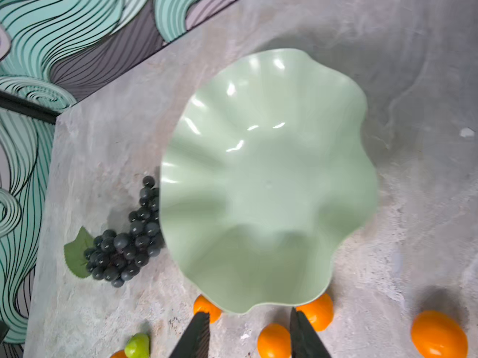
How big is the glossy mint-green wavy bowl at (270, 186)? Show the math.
Real size: about 21.6 cm
Edges: (248, 55), (282, 304)
Size in the image = sqrt((282 - 248)^2 + (304 - 55)^2) = 251 px
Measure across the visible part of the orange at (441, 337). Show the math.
Real size: about 3.1 cm
Edges: (423, 356), (456, 323)
Size in the image = sqrt((456 - 423)^2 + (356 - 323)^2) = 47 px
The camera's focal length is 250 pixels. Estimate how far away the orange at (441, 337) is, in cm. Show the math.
Distance = focal length * real size / size in the image = 250 * 3.1 / 47 = 16.5 cm
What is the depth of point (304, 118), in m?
0.247
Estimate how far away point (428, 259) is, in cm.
19.6
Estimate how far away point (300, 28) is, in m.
0.295
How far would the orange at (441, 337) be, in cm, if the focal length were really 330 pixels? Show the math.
Distance = focal length * real size / size in the image = 330 * 3.1 / 47 = 21.8 cm
